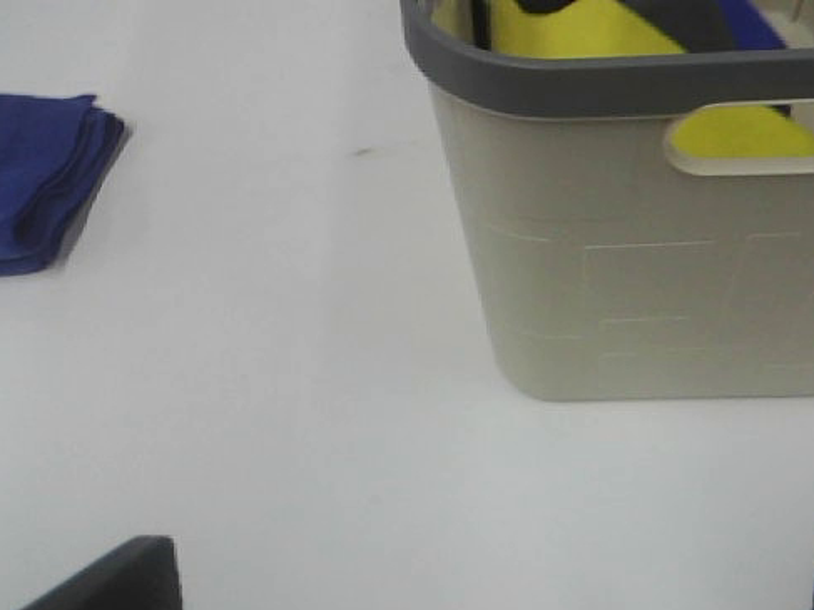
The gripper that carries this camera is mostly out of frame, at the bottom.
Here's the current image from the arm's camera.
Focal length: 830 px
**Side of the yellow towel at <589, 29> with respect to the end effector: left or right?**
Right

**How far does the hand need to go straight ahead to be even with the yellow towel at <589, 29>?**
~14.1 in

